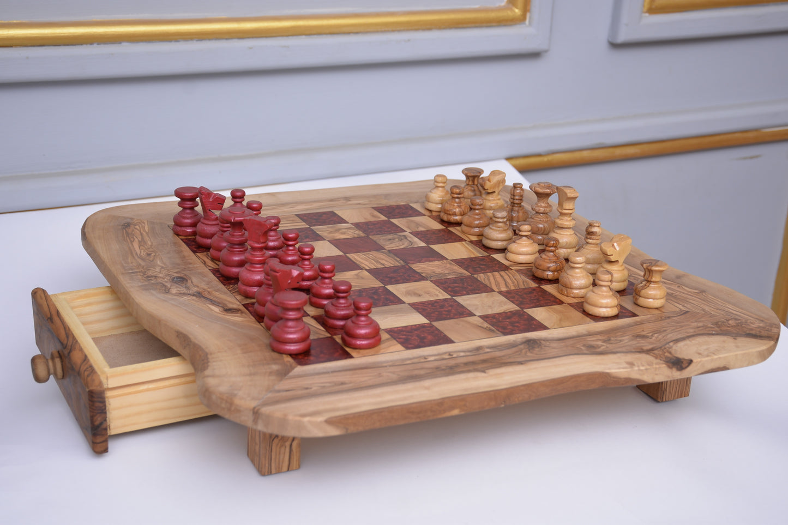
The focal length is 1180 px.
Let me know the length of the natural wood chess piece at (565, 222). I need it in cm.
6.1 cm.
How far apart, point to point, are the red chess piece at (254, 256) and the natural wood chess piece at (565, 222)? I need it in cm.
27.7 cm.
So how long's the red chess piece at (254, 256)? I need it in cm.
6.0 cm.
